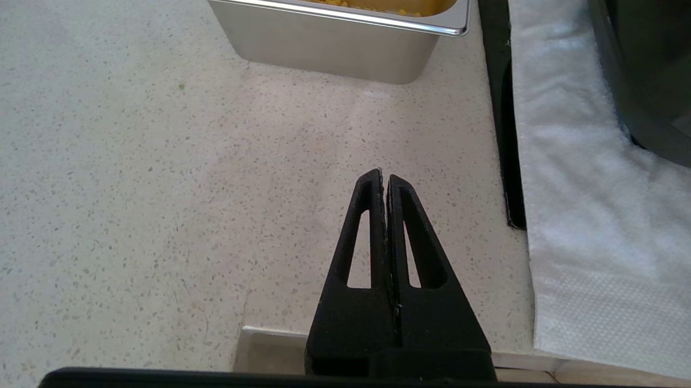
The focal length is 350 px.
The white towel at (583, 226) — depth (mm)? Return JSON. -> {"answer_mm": 287}
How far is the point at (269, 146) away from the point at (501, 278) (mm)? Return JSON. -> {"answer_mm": 226}
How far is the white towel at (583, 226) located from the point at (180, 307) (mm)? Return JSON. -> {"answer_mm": 325}
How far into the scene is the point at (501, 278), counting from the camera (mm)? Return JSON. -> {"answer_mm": 271}
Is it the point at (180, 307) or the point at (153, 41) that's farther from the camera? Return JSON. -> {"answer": "point at (153, 41)"}
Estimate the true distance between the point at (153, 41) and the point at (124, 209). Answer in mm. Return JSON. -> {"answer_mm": 203}
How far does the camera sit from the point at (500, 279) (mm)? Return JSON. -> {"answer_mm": 271}
